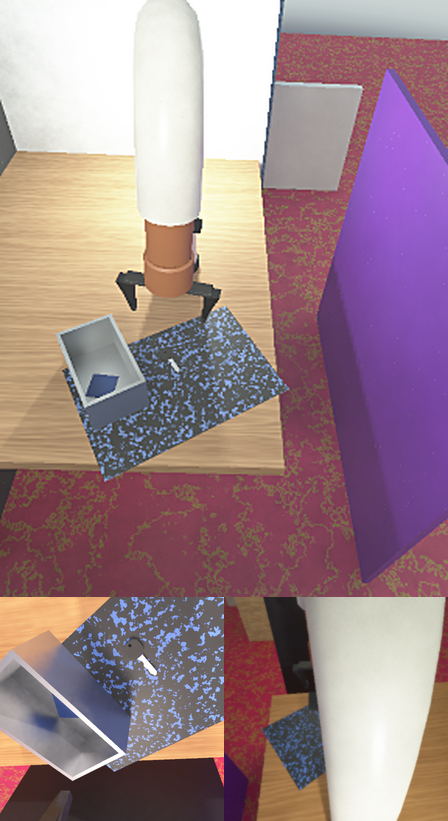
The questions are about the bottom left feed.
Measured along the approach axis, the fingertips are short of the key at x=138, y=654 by 16.7 cm.
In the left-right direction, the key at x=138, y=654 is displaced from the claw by 0.7 cm left.
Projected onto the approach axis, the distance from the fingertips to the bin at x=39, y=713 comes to 15.8 cm.
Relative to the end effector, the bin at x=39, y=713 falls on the left.
